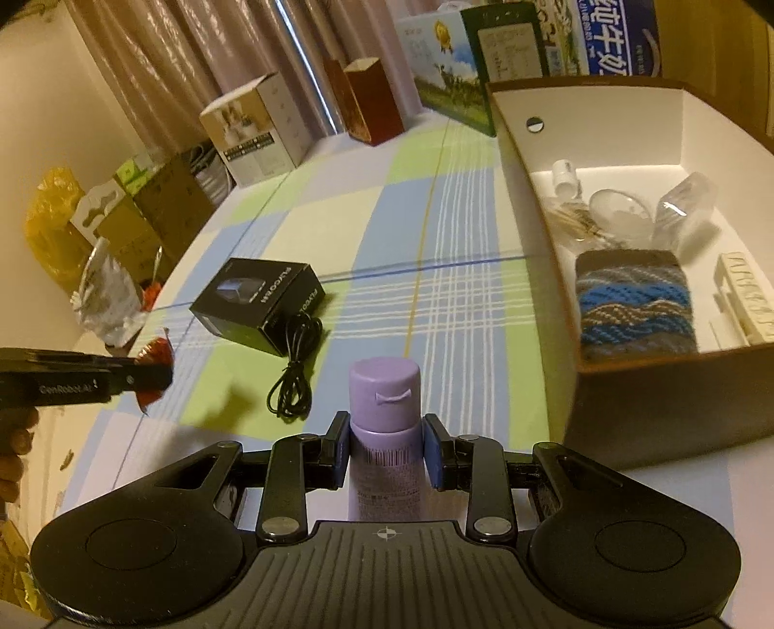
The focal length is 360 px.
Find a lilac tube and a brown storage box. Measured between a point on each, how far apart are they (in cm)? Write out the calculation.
Lilac tube: at (385, 446), depth ~ 11.6 cm
Brown storage box: at (630, 413), depth ~ 11.0 cm
Offset across the image ~ 9.0 cm
Depth offset = 11.6 - 11.0 = 0.6 cm
Straight-line distance = sqrt(offset across the image**2 + depth offset**2) = sqrt(9.0**2 + 0.6**2) = 9.0 cm
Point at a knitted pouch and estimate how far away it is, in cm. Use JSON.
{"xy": [632, 293], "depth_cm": 19.9}
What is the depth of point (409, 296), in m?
0.308
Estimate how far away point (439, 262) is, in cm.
32.2
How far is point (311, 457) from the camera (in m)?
0.097
